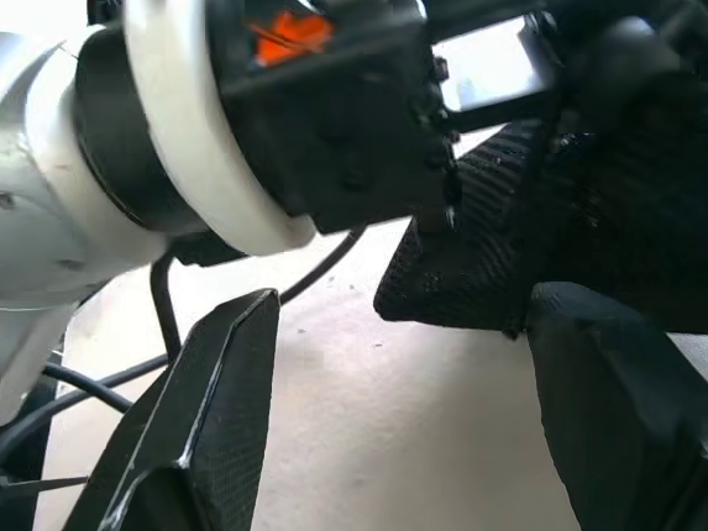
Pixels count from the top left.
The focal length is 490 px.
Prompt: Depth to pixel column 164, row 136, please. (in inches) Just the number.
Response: 3.2

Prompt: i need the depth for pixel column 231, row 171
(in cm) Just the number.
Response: 8.4

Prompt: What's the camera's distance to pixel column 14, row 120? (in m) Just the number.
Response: 0.092

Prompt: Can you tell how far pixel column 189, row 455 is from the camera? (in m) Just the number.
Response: 0.056

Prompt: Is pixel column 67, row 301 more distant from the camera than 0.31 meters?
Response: Nope

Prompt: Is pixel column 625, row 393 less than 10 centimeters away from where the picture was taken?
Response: Yep

